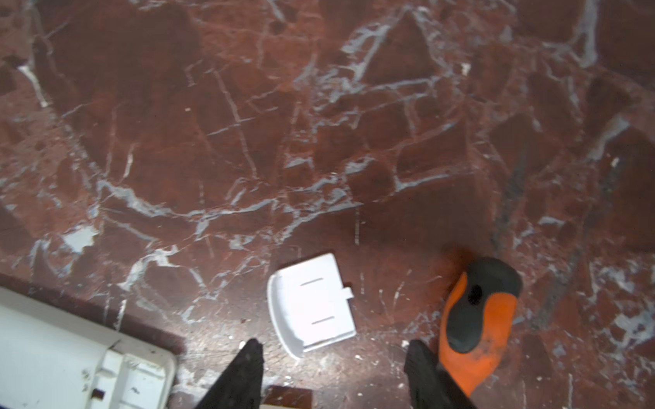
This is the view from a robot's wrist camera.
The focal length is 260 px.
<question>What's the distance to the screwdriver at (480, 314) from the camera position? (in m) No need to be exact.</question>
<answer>Approximately 0.13 m.</answer>
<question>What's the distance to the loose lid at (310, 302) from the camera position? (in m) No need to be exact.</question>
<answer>Approximately 0.16 m.</answer>
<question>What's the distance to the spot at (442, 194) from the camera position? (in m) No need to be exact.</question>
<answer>Approximately 0.16 m.</answer>
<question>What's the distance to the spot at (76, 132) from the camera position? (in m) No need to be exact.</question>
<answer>Approximately 0.16 m.</answer>
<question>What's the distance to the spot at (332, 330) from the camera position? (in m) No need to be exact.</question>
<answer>Approximately 0.16 m.</answer>
